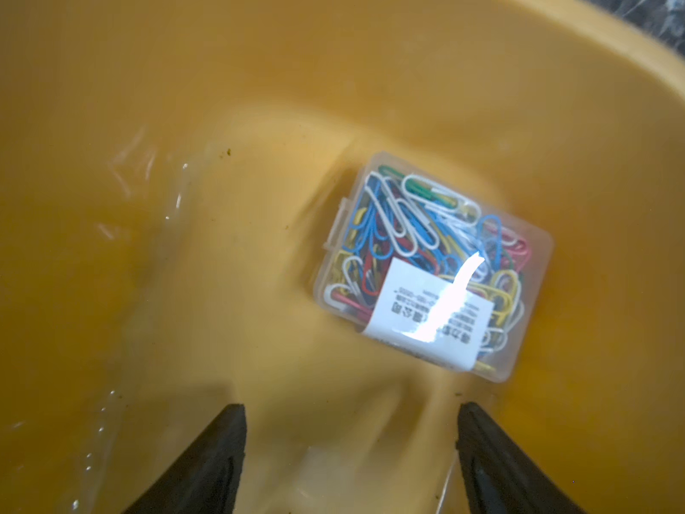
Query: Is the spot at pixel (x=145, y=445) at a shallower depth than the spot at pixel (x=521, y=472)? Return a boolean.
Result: False
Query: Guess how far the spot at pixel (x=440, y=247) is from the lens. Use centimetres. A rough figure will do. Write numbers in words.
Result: Nine centimetres
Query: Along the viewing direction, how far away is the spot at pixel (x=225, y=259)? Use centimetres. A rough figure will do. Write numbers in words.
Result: Eleven centimetres
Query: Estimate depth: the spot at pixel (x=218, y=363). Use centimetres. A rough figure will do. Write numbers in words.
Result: Eleven centimetres
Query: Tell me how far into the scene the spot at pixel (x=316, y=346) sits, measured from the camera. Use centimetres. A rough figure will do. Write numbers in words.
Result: Eleven centimetres
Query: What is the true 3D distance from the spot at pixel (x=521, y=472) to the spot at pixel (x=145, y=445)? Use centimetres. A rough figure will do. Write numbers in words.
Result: Twelve centimetres
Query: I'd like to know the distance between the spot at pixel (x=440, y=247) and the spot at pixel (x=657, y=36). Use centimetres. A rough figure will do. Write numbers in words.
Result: Fourteen centimetres
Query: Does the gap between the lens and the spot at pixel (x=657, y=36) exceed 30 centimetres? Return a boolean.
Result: False
